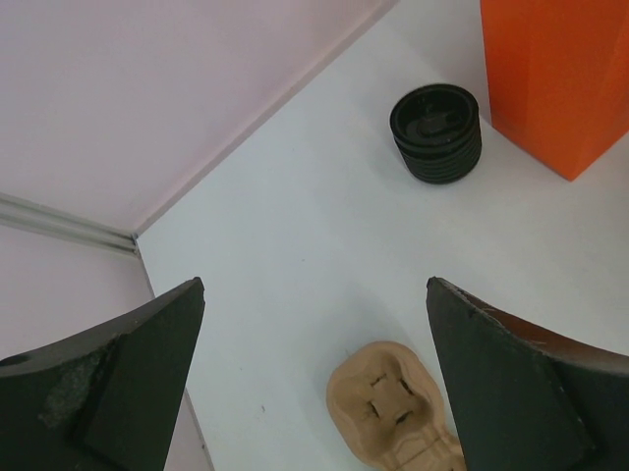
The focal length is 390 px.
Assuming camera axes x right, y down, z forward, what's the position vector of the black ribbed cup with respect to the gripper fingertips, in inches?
5.2, -5.6, 10.7

